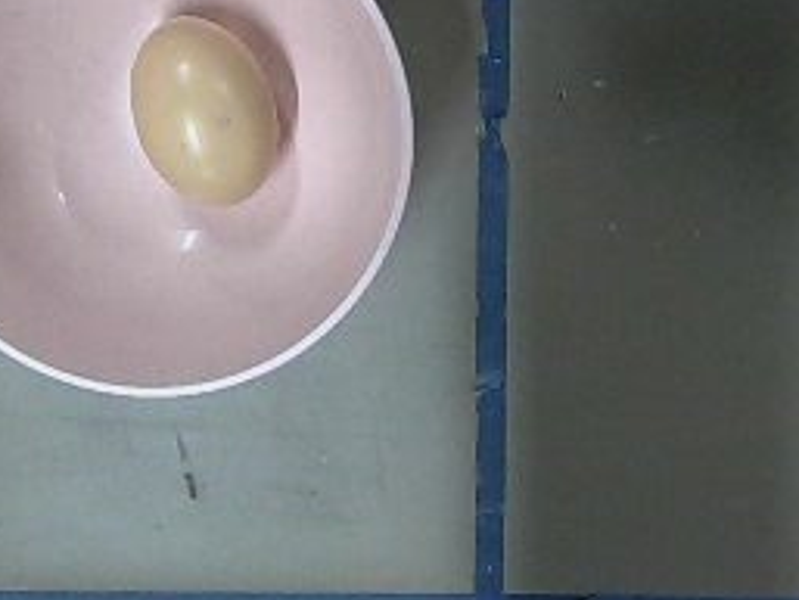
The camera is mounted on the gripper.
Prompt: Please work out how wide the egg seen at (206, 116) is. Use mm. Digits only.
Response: 43

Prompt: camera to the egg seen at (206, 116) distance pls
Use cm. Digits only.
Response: 42.8

